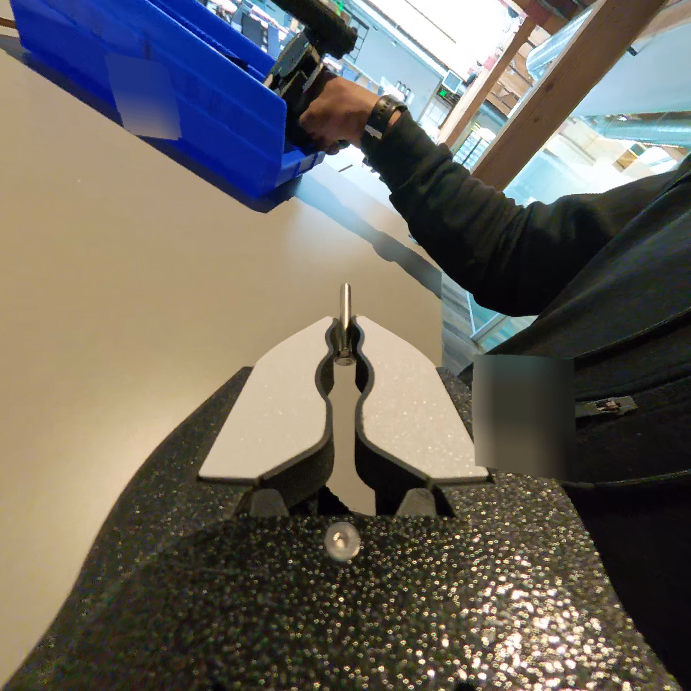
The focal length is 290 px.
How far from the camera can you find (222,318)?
0.21 metres

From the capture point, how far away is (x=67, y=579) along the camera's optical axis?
3.99 inches

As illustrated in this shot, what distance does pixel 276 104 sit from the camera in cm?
27.5

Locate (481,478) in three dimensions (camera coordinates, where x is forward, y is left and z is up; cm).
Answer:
(6.5, -3.0, -3.0)

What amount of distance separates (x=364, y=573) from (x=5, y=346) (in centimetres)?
18.7

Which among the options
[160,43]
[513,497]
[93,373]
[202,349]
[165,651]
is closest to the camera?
[165,651]

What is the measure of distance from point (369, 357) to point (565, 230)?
39.1cm

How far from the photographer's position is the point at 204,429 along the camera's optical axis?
0.245ft

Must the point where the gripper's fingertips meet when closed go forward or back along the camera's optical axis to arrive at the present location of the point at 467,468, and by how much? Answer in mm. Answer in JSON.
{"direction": "back", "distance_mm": 77}

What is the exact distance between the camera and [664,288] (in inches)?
8.97

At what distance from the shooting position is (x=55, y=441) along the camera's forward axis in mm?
123

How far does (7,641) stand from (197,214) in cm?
28.3

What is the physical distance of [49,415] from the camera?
0.415 ft

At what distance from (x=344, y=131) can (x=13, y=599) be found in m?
0.46

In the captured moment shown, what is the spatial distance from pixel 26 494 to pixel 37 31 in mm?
439

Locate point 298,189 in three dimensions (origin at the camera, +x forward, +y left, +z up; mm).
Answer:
(434, 70, 233)

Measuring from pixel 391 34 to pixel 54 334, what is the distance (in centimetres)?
699.3

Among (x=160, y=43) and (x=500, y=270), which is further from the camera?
(x=500, y=270)

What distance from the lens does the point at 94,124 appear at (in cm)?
27.7

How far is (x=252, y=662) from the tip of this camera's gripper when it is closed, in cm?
11.8

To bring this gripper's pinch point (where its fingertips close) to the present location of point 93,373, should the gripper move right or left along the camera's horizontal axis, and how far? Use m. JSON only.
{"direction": "left", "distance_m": 0.127}

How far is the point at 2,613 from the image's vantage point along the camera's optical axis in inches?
3.59

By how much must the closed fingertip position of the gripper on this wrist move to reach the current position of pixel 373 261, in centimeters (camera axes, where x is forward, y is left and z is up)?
(26.2, -3.9, 10.8)

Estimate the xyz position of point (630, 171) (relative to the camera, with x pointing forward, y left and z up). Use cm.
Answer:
(268.3, -263.6, 161.0)

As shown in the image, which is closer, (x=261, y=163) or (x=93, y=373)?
(x=93, y=373)

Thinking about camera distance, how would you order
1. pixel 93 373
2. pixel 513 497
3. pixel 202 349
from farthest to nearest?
pixel 202 349
pixel 93 373
pixel 513 497

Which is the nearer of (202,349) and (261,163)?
(202,349)
